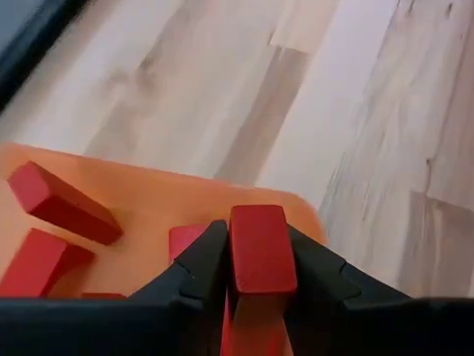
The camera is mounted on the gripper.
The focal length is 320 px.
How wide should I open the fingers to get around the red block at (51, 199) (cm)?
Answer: 2.1
